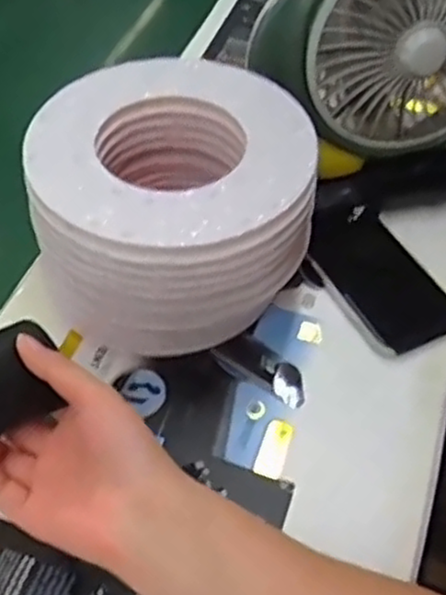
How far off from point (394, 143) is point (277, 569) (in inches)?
16.76

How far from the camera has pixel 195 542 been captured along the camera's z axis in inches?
14.09

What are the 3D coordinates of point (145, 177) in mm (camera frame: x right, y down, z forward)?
(-57, -89, 542)

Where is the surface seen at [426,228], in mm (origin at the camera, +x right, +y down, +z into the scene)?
(170, -57, 624)

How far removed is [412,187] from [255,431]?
11.25 inches

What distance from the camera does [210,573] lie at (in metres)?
0.357

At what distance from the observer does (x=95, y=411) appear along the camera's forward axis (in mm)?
374

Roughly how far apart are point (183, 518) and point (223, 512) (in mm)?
23

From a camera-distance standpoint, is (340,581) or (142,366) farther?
(142,366)

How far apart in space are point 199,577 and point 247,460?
0.149 m

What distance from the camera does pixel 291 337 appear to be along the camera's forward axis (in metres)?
0.568

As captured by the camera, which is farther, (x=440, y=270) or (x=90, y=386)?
(x=440, y=270)

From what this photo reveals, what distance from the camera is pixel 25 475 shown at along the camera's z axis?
1.351ft

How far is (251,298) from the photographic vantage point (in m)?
0.514

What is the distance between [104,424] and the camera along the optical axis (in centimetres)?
37.1

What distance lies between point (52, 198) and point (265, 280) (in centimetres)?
15.1

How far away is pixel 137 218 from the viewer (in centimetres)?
45.5

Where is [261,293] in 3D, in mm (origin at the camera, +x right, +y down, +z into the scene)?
(27, -2, 515)

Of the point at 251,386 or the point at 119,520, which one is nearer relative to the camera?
the point at 119,520

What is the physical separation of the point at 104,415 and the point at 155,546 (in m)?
0.069

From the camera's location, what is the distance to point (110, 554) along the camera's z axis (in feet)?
1.176
